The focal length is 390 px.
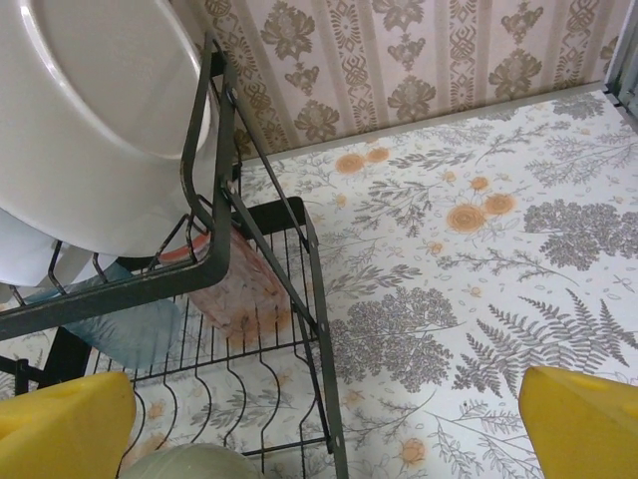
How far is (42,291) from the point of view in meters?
0.186

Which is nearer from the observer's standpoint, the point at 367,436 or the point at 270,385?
the point at 367,436

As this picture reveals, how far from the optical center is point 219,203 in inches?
7.68

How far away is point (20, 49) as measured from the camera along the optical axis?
0.144 m

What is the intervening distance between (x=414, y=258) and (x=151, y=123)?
31.1 cm

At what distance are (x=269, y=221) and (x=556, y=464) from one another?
403mm

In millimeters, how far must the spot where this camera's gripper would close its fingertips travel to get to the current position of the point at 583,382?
55

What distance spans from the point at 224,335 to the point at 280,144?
1.059 feet

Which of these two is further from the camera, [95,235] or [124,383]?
[95,235]

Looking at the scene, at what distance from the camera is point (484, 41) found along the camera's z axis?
496mm

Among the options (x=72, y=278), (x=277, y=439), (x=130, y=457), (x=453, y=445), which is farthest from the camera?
(x=130, y=457)

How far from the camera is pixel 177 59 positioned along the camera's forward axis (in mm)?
230

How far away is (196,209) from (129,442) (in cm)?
33.8

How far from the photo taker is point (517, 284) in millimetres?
381

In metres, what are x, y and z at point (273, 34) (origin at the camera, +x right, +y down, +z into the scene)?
(-0.061, -0.257, 0.486)

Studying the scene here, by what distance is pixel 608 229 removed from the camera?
39.0cm

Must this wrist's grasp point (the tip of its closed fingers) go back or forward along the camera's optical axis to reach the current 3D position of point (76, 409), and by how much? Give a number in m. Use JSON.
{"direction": "back", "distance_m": 0.020}

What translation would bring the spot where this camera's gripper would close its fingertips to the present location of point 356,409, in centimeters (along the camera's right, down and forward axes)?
(3.0, 11.9, 26.0)

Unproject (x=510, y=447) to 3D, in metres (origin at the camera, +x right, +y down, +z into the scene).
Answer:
(0.150, 0.165, 0.305)

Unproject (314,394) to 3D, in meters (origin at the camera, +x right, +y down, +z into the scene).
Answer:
(-0.007, 0.148, 0.371)

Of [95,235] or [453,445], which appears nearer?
[95,235]

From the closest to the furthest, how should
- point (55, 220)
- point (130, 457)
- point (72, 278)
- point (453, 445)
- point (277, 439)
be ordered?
point (55, 220) < point (72, 278) < point (453, 445) < point (277, 439) < point (130, 457)

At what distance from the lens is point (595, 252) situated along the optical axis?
379 millimetres

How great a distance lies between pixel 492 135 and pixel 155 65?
0.436 meters

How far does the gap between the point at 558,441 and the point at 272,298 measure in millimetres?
363

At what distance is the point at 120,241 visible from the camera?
0.595ft

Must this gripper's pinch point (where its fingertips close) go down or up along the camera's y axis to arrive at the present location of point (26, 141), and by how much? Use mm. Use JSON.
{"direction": "up", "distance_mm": 73}
